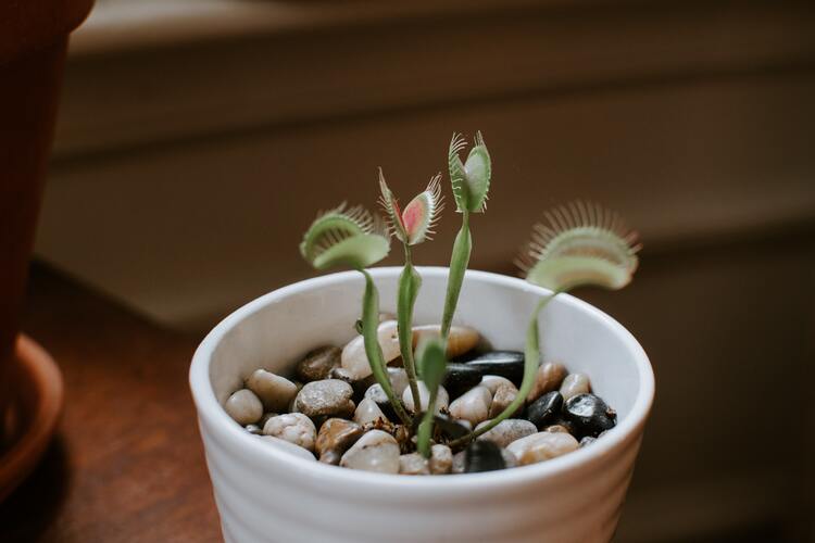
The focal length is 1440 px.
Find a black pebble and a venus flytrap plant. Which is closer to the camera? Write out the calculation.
Black pebble: pixel (500, 365), depth ≈ 38.7 cm
Venus flytrap plant: pixel (567, 269), depth ≈ 33.4 cm
Comparison: 33.4 < 38.7
Answer: venus flytrap plant
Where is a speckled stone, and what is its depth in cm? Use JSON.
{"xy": [541, 446], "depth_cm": 34.4}
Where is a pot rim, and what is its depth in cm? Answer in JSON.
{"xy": [404, 481], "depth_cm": 30.4}
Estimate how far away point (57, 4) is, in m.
0.398
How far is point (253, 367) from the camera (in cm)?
38.0
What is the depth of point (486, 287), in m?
0.392
